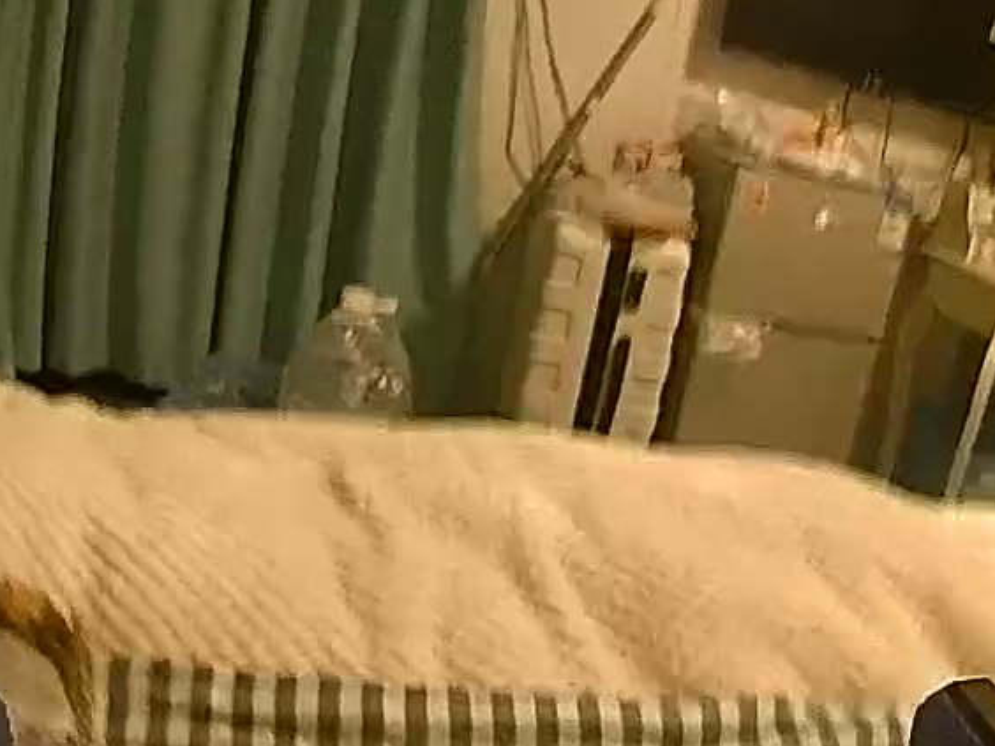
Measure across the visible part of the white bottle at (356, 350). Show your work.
Actual size ~ 19.0 cm
Endpoints: (298, 347), (405, 354)
Size in pixels = sqrt((405 - 298)**2 + (354 - 347)**2) = 107 px
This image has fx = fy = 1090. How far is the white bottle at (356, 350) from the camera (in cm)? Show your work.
Distance = focal length * actual size / size in pixels = 1090 * 19.0 / 107 = 193.6 cm
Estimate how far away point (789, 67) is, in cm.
221.4
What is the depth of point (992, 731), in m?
0.092
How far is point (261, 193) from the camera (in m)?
2.290
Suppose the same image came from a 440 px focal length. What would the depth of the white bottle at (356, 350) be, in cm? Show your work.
Distance = focal length * actual size / size in pixels = 440 * 19.0 / 107 = 78.1 cm
